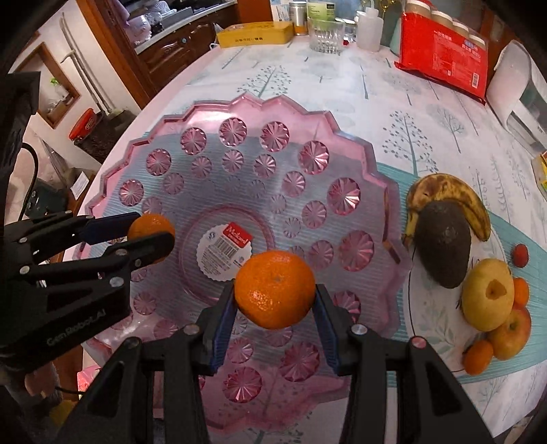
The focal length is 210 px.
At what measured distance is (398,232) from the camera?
0.115 metres

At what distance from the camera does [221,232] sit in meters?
0.194

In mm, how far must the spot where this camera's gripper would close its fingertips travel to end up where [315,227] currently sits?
65

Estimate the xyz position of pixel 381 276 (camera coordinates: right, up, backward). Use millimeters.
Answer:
(65, -25, -114)

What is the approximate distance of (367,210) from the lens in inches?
5.30

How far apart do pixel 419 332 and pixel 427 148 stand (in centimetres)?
23.4

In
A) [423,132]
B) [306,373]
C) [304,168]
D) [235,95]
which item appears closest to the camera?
[306,373]

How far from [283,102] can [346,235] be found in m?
0.127

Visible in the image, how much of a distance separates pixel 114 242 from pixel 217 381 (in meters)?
0.145

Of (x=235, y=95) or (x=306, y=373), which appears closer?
(x=306, y=373)

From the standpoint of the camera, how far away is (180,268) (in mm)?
188

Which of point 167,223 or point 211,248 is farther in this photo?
point 211,248

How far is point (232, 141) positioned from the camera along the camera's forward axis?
7.47 inches

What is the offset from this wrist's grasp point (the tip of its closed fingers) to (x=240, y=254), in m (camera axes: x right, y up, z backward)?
(-0.031, 0.019, -0.056)

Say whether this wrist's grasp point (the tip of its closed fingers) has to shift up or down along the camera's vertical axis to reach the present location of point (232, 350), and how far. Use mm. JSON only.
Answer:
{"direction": "down", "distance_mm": 52}

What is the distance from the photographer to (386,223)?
121mm

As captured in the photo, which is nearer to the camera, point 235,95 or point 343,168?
point 343,168

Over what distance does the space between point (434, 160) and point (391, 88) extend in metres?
0.168

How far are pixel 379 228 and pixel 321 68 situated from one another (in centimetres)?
34.5

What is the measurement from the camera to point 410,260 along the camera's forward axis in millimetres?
105

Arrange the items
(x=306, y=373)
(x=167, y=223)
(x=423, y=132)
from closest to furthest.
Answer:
1. (x=306, y=373)
2. (x=167, y=223)
3. (x=423, y=132)

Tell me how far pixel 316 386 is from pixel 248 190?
0.174 metres

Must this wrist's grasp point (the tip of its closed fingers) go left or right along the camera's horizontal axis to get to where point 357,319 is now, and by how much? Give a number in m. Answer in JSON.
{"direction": "right", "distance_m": 0.050}

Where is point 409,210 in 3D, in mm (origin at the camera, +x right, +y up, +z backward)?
(136, 25, -179)

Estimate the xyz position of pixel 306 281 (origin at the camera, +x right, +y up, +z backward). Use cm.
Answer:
(1.7, -2.4, -10.8)

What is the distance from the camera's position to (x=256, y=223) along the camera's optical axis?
19.6cm

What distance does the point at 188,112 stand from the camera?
17.4 cm
